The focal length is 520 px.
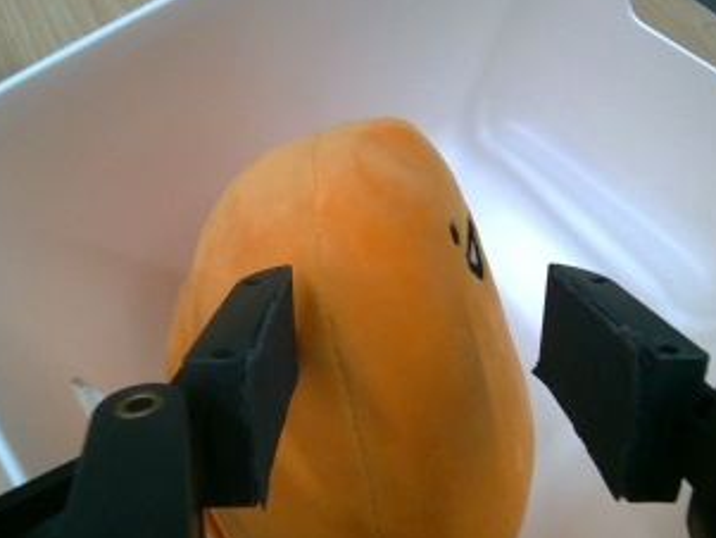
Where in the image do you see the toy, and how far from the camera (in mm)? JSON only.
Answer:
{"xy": [374, 339], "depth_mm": 92}

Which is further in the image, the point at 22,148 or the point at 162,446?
the point at 22,148

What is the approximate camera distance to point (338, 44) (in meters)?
0.190

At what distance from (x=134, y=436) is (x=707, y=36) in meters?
0.414

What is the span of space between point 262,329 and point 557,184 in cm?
24.3

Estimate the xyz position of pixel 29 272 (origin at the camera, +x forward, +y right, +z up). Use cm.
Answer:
(14.0, -8.7, -0.1)

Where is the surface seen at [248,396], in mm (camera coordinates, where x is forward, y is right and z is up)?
(66, -14, -16)

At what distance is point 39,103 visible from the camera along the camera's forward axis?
0.130 m

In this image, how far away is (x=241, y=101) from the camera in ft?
0.579

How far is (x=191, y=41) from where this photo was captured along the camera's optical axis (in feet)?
0.491

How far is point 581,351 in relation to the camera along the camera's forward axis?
0.283 feet

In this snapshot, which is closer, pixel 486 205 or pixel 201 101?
pixel 201 101

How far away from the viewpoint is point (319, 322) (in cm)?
9.4

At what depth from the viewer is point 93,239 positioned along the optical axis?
0.160 m

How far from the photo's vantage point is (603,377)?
0.079m

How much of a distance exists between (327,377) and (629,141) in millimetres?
224

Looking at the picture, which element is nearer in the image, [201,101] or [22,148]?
[22,148]

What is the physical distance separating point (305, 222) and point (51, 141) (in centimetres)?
8.4
